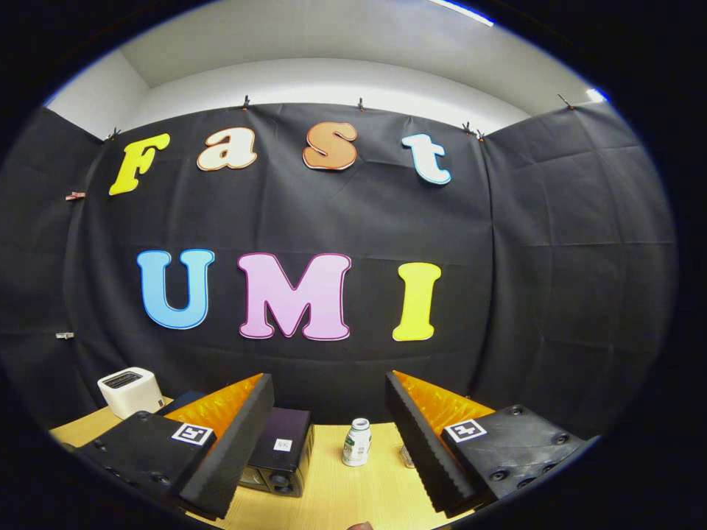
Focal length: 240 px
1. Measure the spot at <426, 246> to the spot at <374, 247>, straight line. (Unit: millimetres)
210 millimetres
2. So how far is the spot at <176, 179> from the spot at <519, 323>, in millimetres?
Best guess: 1538 millimetres.
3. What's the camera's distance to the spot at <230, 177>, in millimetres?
I'd estimate 763 millimetres.
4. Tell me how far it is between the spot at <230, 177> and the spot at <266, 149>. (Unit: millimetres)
184 millimetres or so.
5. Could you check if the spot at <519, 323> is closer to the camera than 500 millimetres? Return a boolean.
false
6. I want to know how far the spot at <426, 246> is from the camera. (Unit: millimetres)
Depth: 891 millimetres.
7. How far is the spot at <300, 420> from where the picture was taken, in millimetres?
Its depth is about 392 millimetres.
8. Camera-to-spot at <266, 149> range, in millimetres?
It's 788 millimetres away.
